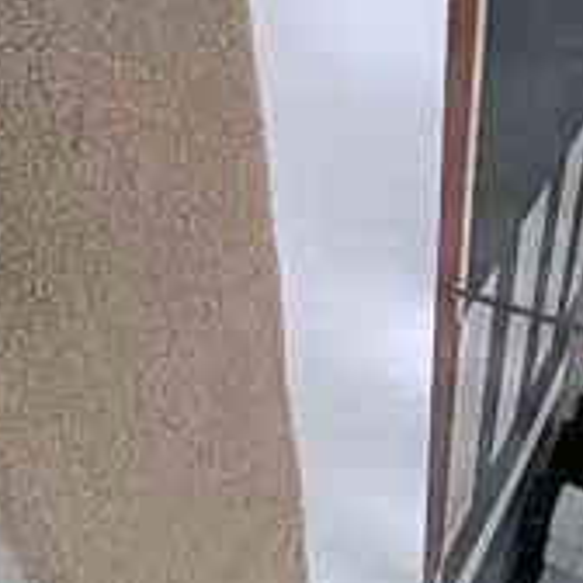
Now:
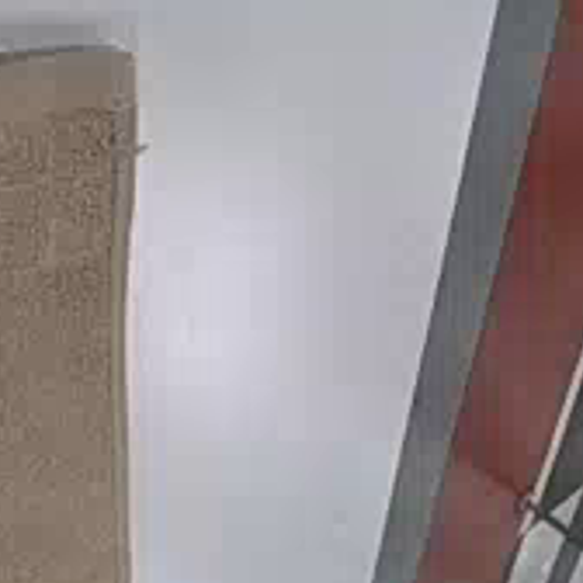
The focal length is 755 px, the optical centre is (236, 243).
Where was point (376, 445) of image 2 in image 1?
[427, 54]
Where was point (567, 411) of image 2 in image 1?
[469, 197]
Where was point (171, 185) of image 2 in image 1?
out of view
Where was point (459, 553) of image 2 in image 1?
hidden
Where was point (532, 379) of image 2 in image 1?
hidden
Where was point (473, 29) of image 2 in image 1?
out of view
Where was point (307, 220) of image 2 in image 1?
out of view
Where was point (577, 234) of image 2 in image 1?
hidden
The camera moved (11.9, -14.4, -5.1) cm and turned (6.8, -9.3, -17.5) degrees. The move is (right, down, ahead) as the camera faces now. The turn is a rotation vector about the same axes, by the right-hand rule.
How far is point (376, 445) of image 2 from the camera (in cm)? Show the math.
Match in image 1: (427, 54)
Lens distortion: small
Without the rotation = (427, 54) rotated by (-6.8, 9.3, 17.5) degrees = (595, 225)
Parallax in y = 225 - 445 = -220 px
Pixels from centre = 225 - 243 = -18 px
Depth = (focal length * move down - pixels from centre * move ahead) / parallax = (755 * (-14.4) - (-18) * (-5.1)) / (-220) = (-10872 - 91.8) / (-220) = -10963.8 / (-220) = 49.8 cm
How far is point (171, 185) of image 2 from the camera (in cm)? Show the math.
Match in image 1: out of view, so can't triangulate
Estimated depth ≈ 31.3 cm
